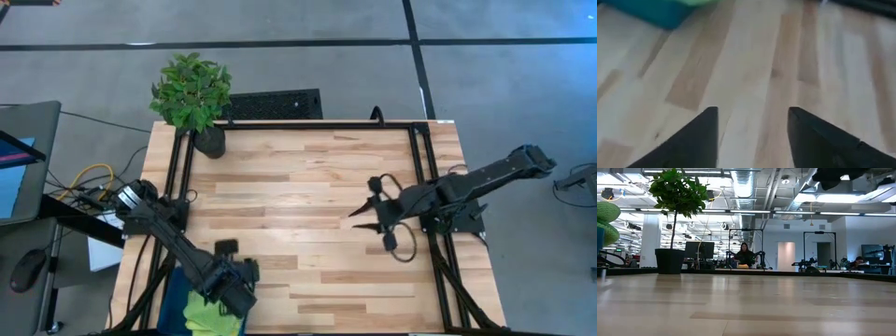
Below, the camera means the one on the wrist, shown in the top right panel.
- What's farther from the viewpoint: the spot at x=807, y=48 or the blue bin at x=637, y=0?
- the spot at x=807, y=48
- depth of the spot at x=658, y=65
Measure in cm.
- 40 centimetres
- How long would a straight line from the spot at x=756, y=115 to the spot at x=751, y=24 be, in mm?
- 208 millimetres
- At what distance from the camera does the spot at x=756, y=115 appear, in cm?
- 38 centimetres
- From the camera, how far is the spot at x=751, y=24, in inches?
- 21 inches
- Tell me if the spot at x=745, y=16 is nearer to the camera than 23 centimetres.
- no
